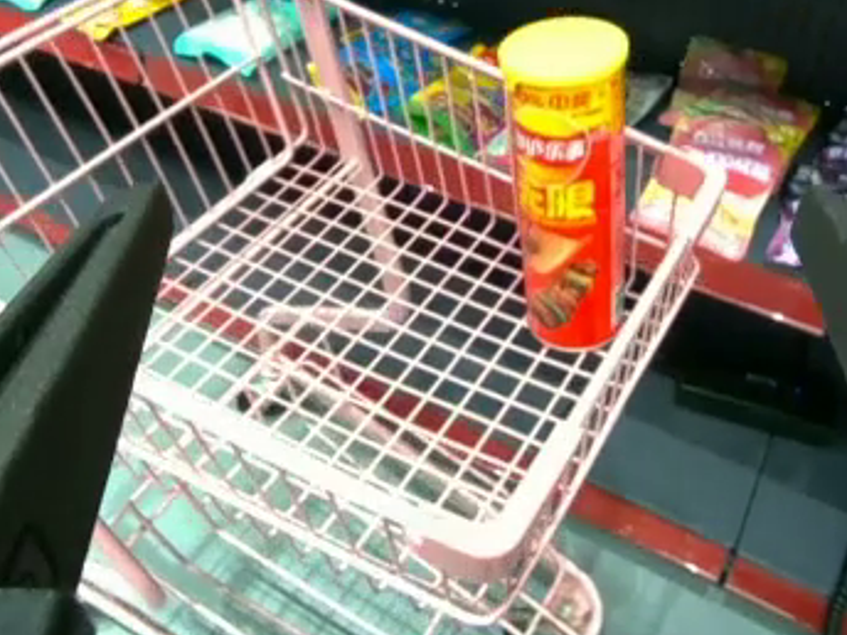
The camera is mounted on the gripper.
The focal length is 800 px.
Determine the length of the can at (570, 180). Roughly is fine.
0.21 meters
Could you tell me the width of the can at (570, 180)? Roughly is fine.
0.06 meters
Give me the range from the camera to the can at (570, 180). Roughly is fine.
0.45 meters
